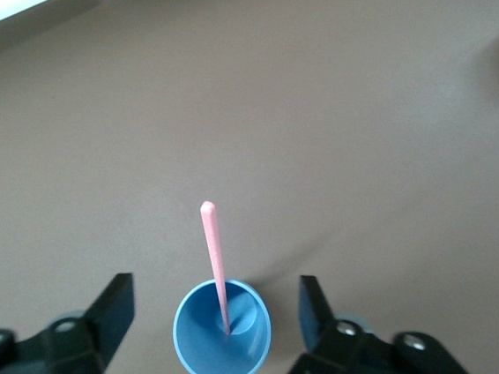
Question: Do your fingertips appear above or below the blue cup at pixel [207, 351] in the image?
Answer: Above.

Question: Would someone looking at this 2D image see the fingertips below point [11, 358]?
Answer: No.

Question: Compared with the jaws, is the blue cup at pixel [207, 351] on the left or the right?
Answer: Left.

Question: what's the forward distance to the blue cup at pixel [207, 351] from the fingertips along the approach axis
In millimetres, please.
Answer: 136 millimetres.

